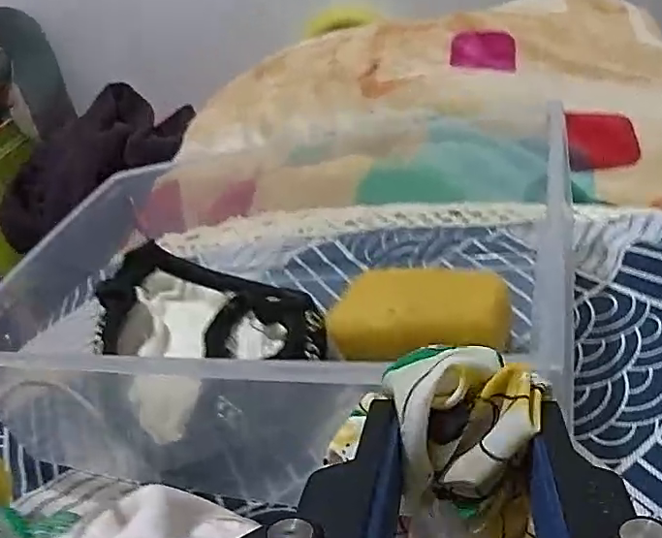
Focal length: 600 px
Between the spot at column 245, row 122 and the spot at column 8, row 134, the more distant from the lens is the spot at column 8, row 134.
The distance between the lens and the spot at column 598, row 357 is 21.3 cm.
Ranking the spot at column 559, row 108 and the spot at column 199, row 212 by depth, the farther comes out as the spot at column 199, row 212.
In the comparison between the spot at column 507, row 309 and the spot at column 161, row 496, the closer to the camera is the spot at column 161, row 496.
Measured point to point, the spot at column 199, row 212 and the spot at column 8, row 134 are 153.1 cm apart.
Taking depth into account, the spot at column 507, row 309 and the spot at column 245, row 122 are 64.9 cm apart.
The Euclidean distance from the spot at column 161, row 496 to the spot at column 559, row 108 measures 21.0 cm.
